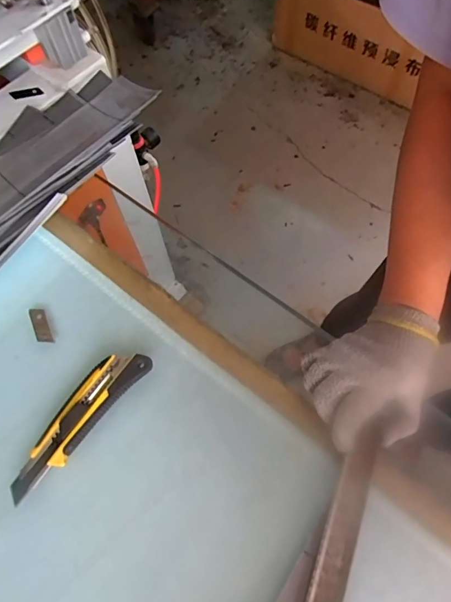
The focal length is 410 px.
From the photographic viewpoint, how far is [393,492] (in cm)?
36.0

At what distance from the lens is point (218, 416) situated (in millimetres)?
406

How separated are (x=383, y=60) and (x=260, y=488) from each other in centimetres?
187.7

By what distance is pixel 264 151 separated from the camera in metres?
1.587

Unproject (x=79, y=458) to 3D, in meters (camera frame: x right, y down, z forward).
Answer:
(-0.135, 0.145, 0.380)

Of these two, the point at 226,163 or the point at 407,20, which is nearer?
the point at 407,20

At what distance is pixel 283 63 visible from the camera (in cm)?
186.3

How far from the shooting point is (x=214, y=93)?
68.39 inches

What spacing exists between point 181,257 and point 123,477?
3.355 ft

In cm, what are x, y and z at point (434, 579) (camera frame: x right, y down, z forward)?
(17.3, 22.9, 33.5)

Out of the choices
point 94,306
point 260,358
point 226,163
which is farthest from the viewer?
point 226,163

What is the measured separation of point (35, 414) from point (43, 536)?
0.111 metres

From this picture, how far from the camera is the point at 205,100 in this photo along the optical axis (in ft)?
5.624

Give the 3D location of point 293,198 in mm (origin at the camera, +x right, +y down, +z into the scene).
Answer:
(253, -379, 1492)

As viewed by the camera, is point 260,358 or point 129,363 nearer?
point 129,363

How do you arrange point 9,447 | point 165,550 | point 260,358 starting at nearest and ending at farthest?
1. point 165,550
2. point 9,447
3. point 260,358

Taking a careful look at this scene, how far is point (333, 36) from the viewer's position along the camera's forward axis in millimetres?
1703

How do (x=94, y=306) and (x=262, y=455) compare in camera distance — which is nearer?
(x=262, y=455)

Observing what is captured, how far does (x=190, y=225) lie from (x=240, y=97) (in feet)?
2.267

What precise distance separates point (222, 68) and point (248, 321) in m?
1.253

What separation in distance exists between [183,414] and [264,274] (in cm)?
98.4

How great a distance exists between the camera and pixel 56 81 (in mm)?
599

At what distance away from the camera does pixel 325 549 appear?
13.41 inches
